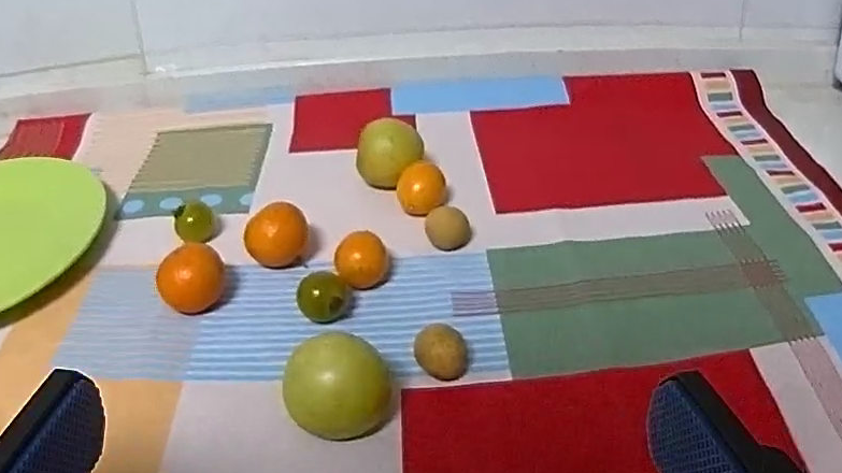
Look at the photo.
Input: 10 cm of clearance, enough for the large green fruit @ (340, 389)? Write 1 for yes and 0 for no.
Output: 1
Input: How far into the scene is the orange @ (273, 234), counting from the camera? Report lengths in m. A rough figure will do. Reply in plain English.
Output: From the viewpoint of this photo, the orange @ (273, 234) is 0.39 m away.
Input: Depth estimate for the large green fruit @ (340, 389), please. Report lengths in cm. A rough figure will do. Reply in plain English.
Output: The large green fruit @ (340, 389) has a depth from the camera of 28 cm.
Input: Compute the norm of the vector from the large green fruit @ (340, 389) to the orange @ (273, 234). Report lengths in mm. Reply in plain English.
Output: Going straight from the large green fruit @ (340, 389) to the orange @ (273, 234) covers 138 mm.
